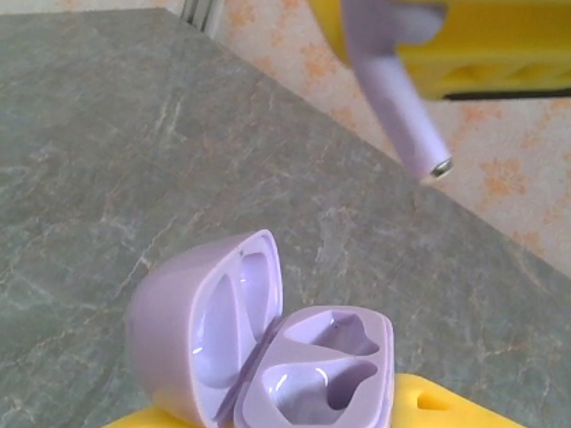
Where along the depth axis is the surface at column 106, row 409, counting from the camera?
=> 28.0 cm
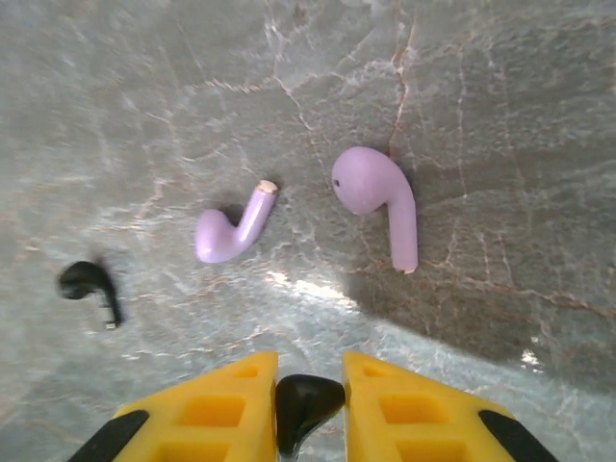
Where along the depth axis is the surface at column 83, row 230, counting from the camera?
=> 15.6 cm
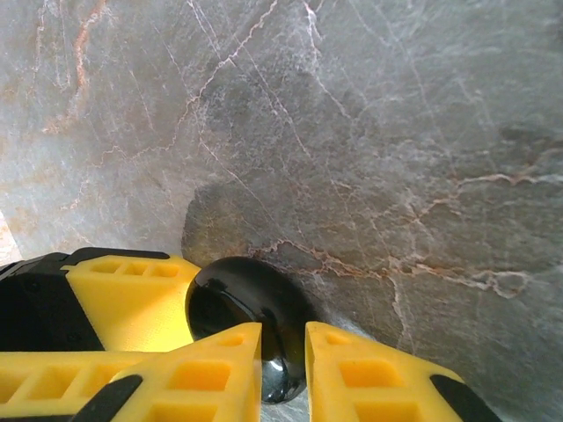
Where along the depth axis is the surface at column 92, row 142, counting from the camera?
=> 17.3 cm
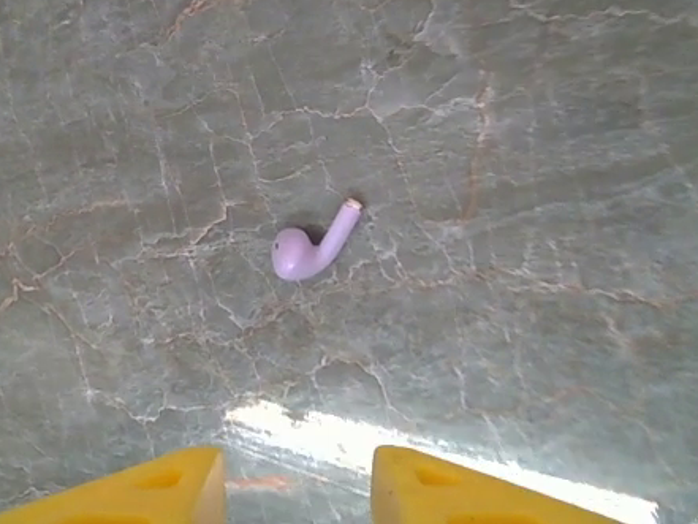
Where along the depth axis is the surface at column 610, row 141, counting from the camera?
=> 16.1 cm
